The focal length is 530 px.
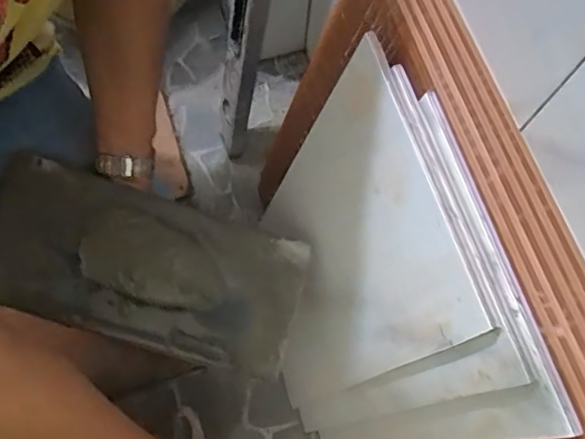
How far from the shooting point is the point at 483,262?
0.331 m

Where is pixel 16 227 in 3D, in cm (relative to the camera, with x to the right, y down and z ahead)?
(-24.8, 0.7, 45.2)

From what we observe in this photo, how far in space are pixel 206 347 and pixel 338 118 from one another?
221 mm

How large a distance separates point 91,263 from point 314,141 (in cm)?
22.8

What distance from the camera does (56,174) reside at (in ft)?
1.591

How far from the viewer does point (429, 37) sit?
0.394 meters

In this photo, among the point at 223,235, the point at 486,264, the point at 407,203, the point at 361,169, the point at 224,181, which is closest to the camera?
the point at 486,264

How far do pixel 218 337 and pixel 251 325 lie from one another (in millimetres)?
31

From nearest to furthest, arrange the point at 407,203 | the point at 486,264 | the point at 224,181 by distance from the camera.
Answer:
the point at 486,264 → the point at 407,203 → the point at 224,181

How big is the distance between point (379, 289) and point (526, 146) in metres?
0.148

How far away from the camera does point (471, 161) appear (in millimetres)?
354

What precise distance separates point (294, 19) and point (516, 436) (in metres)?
0.662

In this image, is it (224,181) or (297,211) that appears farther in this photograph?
(224,181)

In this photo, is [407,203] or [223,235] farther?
[223,235]

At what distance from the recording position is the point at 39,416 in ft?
1.122

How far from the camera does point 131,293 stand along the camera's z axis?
436 mm

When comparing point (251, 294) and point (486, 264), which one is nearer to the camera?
point (486, 264)

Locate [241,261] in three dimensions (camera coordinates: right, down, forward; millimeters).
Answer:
(-49, 39, 480)

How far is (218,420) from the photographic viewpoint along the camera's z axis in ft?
2.134

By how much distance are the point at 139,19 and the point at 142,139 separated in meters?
0.109

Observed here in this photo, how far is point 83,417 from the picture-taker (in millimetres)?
376

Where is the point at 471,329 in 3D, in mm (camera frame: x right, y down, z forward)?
(107, 67, 328)

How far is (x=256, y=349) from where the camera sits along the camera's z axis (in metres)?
0.442
